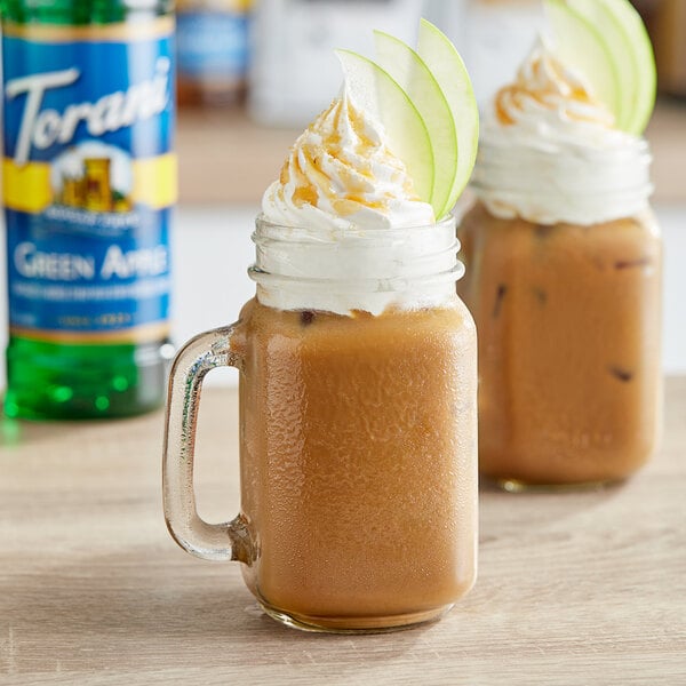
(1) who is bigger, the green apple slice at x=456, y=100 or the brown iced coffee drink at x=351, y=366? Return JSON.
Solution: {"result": "brown iced coffee drink"}
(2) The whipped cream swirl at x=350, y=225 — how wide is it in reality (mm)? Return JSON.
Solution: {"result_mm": 63}
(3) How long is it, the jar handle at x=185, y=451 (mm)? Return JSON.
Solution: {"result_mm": 72}
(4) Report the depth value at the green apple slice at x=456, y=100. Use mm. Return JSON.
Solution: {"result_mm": 721}
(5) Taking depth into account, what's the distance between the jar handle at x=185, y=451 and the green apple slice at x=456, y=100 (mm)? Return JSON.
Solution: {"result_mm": 145}
